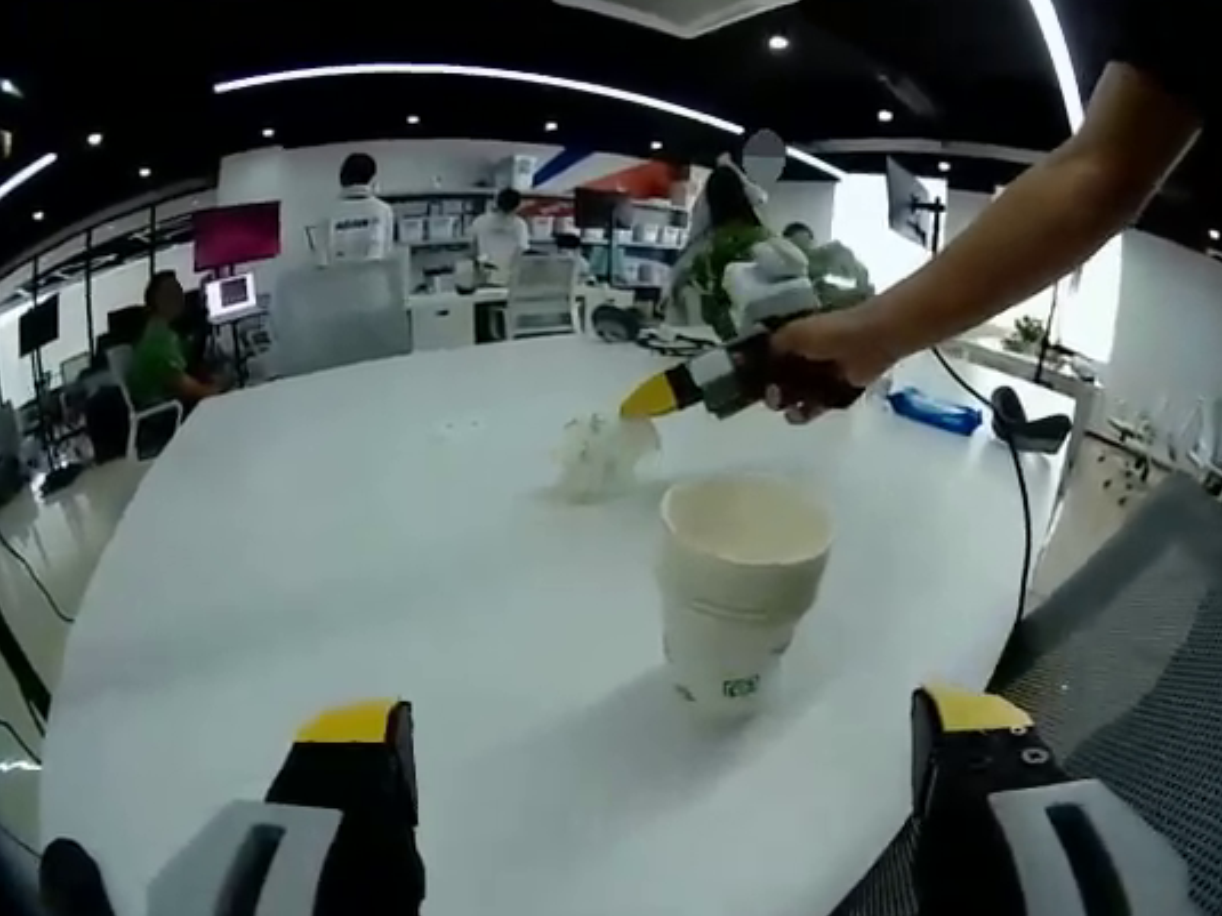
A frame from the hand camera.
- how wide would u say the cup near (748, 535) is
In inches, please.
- approximately 2.4 in
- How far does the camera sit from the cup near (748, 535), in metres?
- approximately 0.223 m
